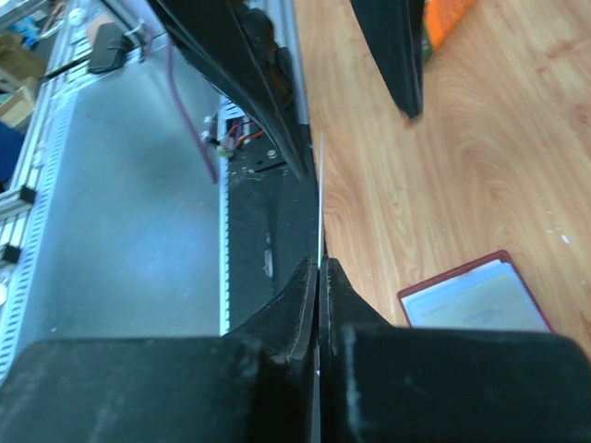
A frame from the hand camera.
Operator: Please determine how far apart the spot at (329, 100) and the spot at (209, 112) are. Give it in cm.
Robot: 19.3cm
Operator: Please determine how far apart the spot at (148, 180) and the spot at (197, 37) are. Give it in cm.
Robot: 50.3cm
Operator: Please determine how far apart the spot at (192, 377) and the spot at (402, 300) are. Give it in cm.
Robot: 34.3cm
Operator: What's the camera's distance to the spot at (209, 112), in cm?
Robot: That's 59.2cm.
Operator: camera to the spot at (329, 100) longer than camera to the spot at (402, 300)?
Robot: yes
